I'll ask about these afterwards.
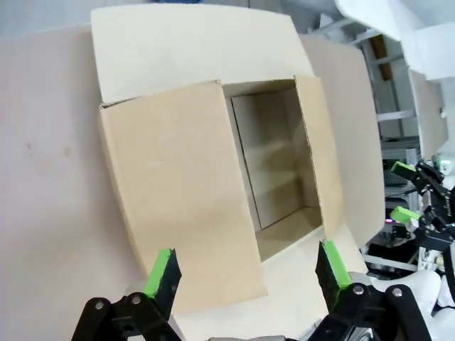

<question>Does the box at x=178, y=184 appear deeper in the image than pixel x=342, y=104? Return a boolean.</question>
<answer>false</answer>
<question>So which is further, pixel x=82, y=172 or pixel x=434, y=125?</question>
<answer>pixel x=434, y=125</answer>
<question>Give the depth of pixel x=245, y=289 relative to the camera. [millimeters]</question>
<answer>275 mm</answer>
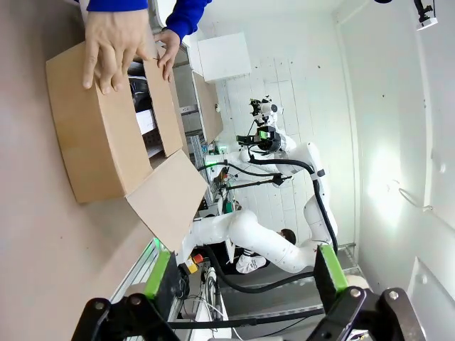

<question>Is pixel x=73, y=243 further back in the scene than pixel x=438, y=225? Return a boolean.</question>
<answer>false</answer>
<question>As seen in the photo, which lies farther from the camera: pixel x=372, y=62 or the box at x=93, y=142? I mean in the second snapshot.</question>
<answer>pixel x=372, y=62</answer>
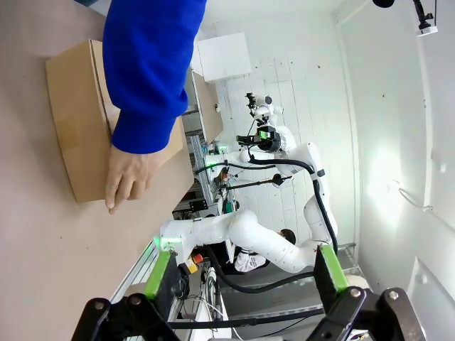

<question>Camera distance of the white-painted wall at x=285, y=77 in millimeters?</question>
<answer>3054 mm</answer>
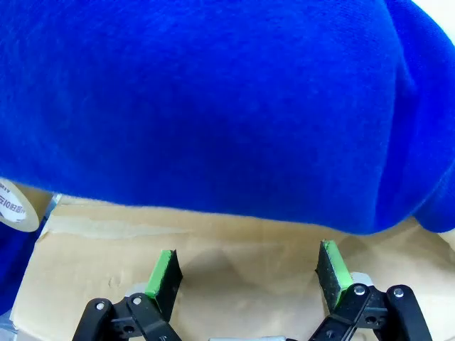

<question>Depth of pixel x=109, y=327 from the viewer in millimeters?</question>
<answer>91 mm</answer>
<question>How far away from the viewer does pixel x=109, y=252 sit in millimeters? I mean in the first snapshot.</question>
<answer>331 mm</answer>
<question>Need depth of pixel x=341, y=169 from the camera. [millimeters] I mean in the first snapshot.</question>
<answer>611 mm</answer>
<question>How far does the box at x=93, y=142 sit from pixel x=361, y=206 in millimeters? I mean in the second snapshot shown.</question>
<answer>3751 mm</answer>
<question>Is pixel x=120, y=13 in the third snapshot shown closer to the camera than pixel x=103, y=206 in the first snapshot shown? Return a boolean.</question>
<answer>true</answer>
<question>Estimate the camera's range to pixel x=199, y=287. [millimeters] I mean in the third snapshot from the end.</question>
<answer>1223 mm</answer>
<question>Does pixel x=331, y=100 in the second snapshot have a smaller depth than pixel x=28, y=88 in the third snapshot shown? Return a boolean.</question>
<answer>false</answer>
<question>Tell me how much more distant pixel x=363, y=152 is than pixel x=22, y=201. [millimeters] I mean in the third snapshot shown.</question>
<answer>2802 mm</answer>
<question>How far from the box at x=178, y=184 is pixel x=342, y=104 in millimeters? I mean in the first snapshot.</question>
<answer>540 mm</answer>
